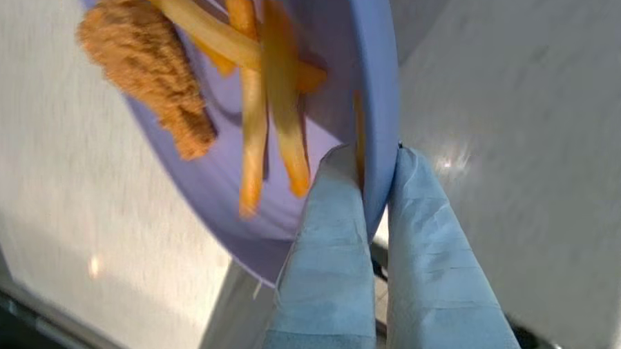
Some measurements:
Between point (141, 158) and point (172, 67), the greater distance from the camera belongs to point (141, 158).
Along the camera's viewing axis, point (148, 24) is one hundred eighty-three millimetres out.
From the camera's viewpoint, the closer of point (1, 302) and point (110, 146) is point (110, 146).
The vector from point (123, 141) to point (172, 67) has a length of one hundred seventeen millimetres.
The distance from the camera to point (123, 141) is two hundred ninety millimetres.
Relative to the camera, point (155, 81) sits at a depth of one hundred ninety-three millimetres.
